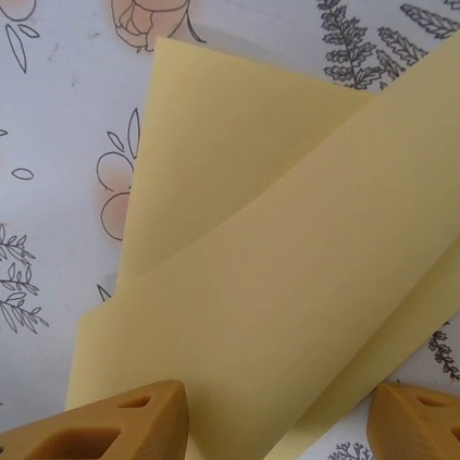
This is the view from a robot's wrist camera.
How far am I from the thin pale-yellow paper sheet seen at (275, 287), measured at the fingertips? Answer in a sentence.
The straight-line distance between the gripper tips and the thin pale-yellow paper sheet seen at (275, 287) is 2.7 centimeters.
